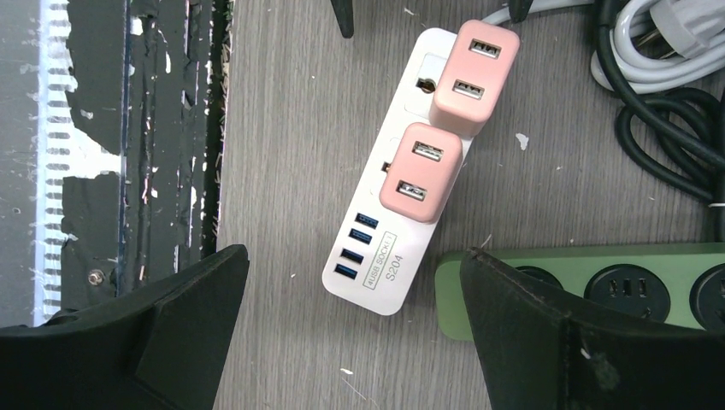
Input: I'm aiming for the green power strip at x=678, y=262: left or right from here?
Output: Right
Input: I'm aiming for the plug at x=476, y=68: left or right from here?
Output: Right
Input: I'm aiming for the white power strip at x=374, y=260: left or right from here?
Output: Right
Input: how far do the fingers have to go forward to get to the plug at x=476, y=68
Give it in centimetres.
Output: Approximately 6.0 centimetres
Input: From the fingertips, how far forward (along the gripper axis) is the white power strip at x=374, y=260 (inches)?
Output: Approximately 1.1 inches
